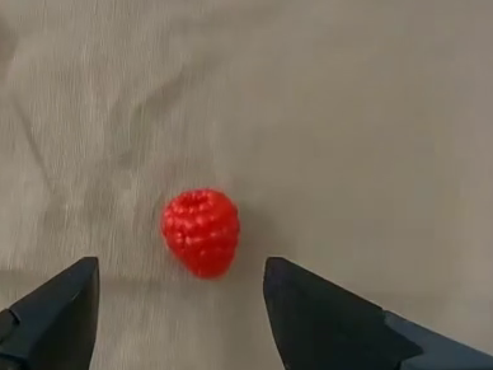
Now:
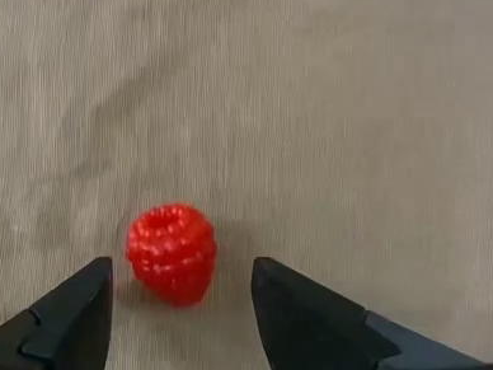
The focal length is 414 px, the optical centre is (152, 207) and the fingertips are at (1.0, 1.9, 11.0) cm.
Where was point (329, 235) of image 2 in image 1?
[342, 223]
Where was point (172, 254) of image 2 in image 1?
[201, 229]
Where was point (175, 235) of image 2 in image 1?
[205, 213]
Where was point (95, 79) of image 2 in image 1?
[138, 80]
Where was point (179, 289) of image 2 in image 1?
[206, 260]
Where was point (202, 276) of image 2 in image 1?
[227, 250]
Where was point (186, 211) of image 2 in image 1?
[214, 194]
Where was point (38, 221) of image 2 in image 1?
[86, 200]
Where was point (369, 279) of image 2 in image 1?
[377, 264]
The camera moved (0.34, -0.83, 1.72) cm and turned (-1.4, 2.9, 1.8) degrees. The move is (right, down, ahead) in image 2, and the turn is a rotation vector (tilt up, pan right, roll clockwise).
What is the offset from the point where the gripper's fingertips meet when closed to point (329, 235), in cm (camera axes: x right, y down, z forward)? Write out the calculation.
In image 1: (342, 223)
Lens distortion: small
Corrected for the turn = (342, 223) rotated by (1.4, -2.9, -1.8) degrees = (317, 207)
Parallax in y = 207 − 235 = -28 px
Pixels from centre = 207 − 207 = 0 px
Depth = (focal length × move down − pixels from centre × move ahead) / parallax = (414 × (-0.83) − 0 × 1.72) / (-28) = (-343.62 − 0) / (-28) = -343.62 / (-28) = 12.3 cm
Right of the camera = (x − centre x) × depth / focal length = (329 − 152) × 12.3 / 414 = 5.3 cm
Down from the camera = (y − centre y) × depth / focal length = (235 − 207) × 12.3 / 414 = 0.8 cm
Offset = (right, down, depth) − fingertips = (5.3, 0.8, 12.3) − (1.0, 1.9, 11.0) = (4.3, -1.1, 1.3) cm
Would closing now pinch that exact spot? no
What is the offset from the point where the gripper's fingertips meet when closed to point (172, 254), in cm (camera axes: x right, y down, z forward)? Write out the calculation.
In image 1: (201, 229)
Lens distortion: small
Corrected for the turn = (201, 229) rotated by (1.4, -2.9, -1.8) degrees = (180, 218)
Parallax in y = 218 − 254 = -36 px
Pixels from centre = 218 − 207 = 11 px
Depth = (focal length × move down − pixels from centre × move ahead) / parallax = (414 × (-0.83) − 11 × 1.72) / (-36) = (-343.62 − 18.92) / (-36) = -362.54 / (-36) = 10.1 cm
Right of the camera = (x − centre x) × depth / focal length = (172 − 152) × 10.1 / 414 = 0.5 cm
Down from the camera = (y − centre y) × depth / focal length = (254 − 207) × 10.1 / 414 = 1.1 cm
Offset = (right, down, depth) − fingertips = (0.5, 1.1, 10.1) − (1.0, 1.9, 11.0) = (-0.5, -0.8, -0.9) cm
Would closing now pinch that exact spot? maybe
